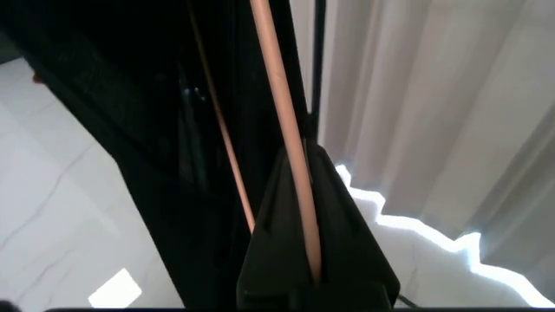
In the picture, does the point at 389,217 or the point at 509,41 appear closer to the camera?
the point at 509,41

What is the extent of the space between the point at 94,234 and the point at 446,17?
1.603 meters

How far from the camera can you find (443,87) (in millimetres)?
868

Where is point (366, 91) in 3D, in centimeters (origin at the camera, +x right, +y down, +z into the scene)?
(34.4, -24.4, 107.4)

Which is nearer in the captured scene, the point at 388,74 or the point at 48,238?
the point at 388,74

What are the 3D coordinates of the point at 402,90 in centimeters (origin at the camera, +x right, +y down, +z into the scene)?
(44.0, -22.5, 97.3)

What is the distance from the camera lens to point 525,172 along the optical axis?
0.853 metres

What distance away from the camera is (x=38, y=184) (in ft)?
4.960

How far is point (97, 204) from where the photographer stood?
1405 millimetres

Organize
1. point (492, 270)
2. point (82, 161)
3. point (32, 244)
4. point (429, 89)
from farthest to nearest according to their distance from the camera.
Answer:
point (82, 161) → point (32, 244) → point (492, 270) → point (429, 89)

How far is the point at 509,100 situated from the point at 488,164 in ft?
0.734

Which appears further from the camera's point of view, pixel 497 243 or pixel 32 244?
pixel 32 244

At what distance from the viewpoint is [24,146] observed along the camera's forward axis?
67.82 inches

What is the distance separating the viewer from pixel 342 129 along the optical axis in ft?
4.143

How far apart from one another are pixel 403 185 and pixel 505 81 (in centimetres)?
52.4

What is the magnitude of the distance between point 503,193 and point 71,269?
1694 mm

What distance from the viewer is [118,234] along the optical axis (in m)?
1.288

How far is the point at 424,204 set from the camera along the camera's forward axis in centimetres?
116.6

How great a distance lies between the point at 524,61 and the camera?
0.704m

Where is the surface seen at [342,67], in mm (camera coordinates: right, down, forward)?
(247, -332, 1057)

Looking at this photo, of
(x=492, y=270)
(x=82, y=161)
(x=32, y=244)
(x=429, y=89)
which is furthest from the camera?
(x=82, y=161)

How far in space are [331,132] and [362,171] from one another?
0.755 ft

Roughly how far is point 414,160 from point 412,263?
0.422 meters
